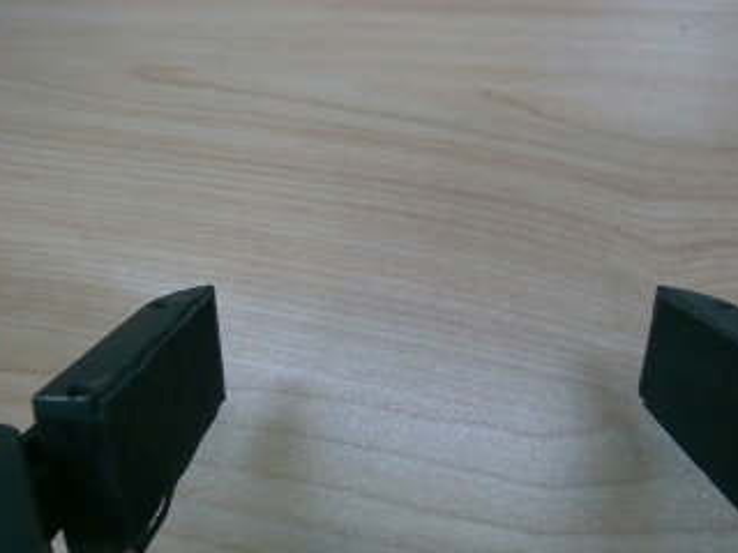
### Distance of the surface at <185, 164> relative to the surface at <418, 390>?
9.6 cm.

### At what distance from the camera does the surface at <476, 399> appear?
11.1 cm.

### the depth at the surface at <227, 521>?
10.5 cm.

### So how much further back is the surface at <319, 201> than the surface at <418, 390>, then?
2.7 cm.

